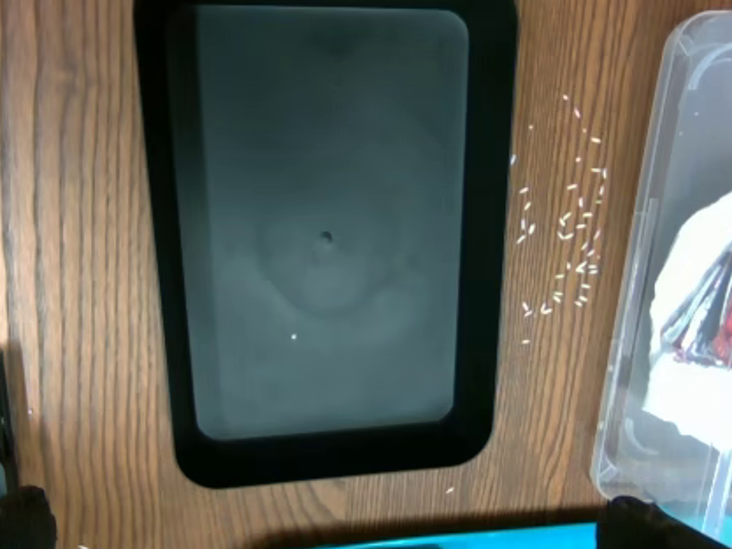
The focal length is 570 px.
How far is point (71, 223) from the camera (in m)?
0.311
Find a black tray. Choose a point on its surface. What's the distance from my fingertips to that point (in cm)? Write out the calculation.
Where the fingertips would meet: pixel (323, 519), depth ≈ 9.5 cm
Black tray: pixel (329, 106), depth ≈ 31.6 cm
Forward = object depth − fingertip depth = 31.6 − 9.5 = 22.1 cm
Right of the fingertips ≈ 0.1 cm
Down from the fingertips ≈ -15.1 cm
Distance = √(forward² + right² + down²) = √(22.1² + 0.1² + (-15.1)²) = 26.8 cm
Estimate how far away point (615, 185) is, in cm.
35.6
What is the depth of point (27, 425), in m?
0.336
